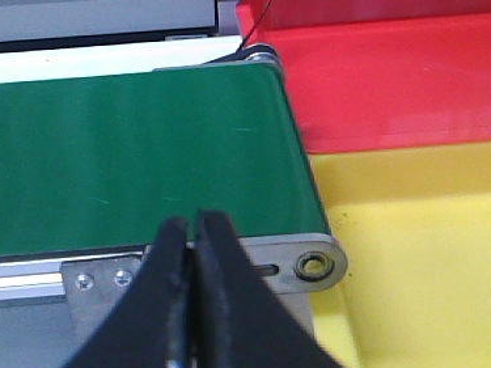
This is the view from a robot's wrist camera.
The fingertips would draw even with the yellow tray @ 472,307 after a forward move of 153 mm.
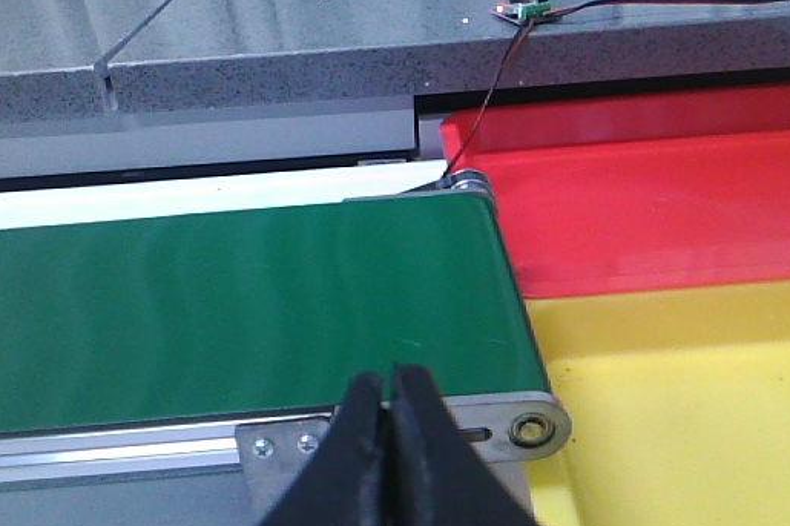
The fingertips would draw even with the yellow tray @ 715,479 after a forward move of 152 mm.
